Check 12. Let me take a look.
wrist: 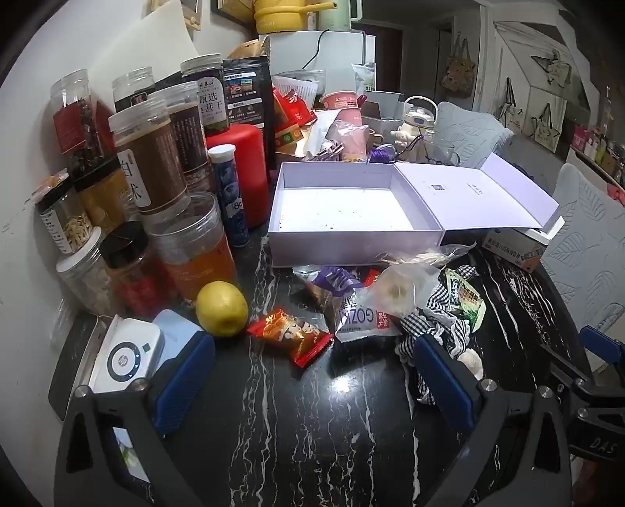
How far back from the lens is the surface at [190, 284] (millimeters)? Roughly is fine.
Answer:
234 mm
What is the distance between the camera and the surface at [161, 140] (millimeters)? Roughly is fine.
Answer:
158 mm
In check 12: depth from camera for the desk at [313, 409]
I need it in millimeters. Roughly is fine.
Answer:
187 mm
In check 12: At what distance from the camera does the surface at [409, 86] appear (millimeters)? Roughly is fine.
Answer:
2642 mm
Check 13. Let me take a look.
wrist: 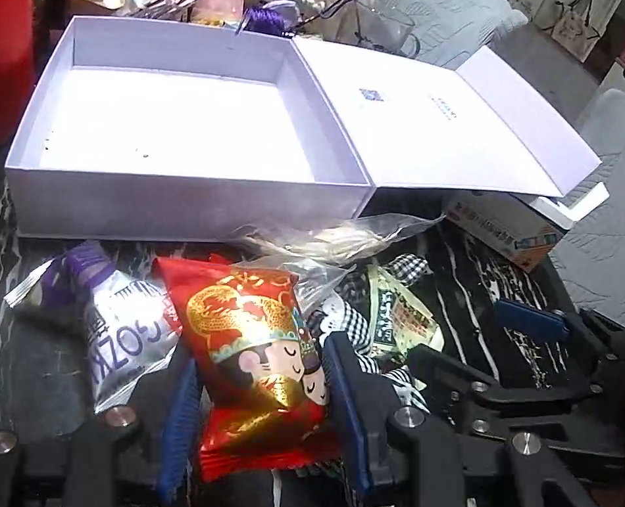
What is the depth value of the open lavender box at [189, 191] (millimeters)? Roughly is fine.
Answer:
215 mm
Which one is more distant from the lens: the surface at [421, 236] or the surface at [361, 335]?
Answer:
the surface at [421, 236]
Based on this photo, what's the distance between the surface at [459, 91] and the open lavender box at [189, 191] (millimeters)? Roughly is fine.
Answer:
342 mm
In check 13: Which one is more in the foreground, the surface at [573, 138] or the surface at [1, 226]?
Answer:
the surface at [1, 226]
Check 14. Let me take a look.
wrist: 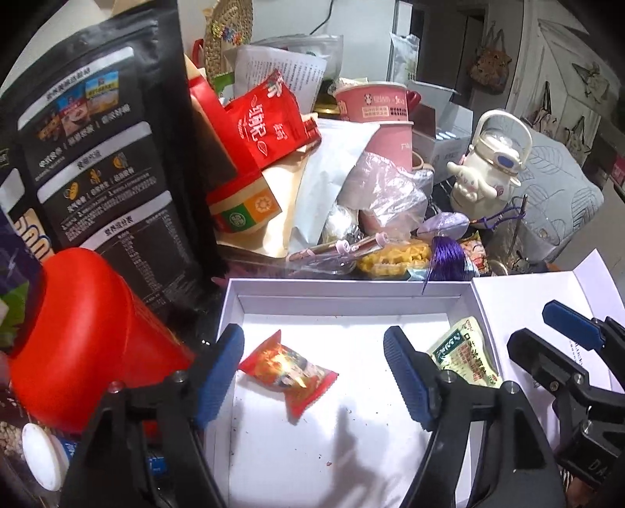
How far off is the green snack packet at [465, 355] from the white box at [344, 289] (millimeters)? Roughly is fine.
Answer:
125 mm
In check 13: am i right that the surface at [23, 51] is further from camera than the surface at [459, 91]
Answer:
no
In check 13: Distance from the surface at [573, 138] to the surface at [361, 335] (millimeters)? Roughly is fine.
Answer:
314 mm
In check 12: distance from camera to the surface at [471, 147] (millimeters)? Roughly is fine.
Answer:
595 mm
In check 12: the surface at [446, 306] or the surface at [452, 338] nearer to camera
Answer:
the surface at [452, 338]
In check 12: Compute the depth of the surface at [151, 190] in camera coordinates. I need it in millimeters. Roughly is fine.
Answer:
176 mm
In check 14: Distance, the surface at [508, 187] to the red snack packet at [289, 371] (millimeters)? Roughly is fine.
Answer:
366 mm
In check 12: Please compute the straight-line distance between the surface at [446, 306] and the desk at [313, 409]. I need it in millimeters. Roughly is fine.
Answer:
164 mm
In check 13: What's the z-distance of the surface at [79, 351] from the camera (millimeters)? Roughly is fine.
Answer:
182 mm
